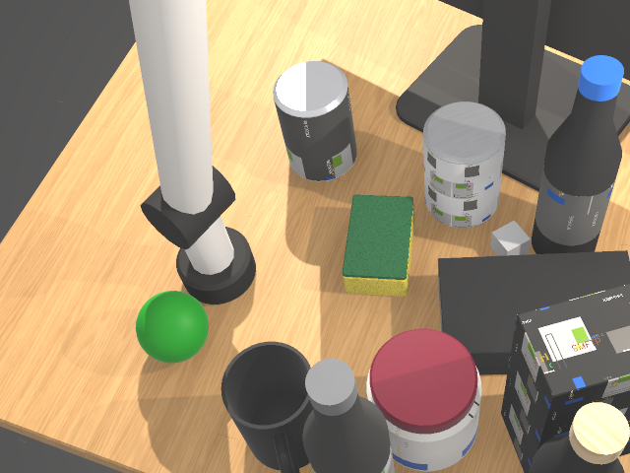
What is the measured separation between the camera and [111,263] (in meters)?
0.837

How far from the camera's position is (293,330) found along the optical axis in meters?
0.766

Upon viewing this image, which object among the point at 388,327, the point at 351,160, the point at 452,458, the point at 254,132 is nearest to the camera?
the point at 452,458

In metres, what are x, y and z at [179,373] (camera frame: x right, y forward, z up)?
(-0.127, 0.757, -0.129)

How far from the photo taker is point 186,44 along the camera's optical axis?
0.472 metres

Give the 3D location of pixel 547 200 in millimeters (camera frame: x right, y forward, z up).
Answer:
(202, 701, 31)

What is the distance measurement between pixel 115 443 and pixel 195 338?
11.9 centimetres

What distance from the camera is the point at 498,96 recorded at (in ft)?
2.743

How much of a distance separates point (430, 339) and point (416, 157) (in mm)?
280

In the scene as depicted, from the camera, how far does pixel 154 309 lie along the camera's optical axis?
2.369ft

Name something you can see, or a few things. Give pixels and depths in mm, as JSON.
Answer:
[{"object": "block", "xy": [510, 240], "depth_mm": 759}, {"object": "can", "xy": [463, 163], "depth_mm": 715}]

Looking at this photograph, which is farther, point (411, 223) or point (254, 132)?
point (254, 132)

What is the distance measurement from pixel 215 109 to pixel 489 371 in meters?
0.441

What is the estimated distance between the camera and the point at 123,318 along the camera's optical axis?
798mm

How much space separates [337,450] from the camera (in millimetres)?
528

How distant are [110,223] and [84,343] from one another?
5.57 inches

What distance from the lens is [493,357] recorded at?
686 mm

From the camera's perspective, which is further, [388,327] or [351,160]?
[351,160]
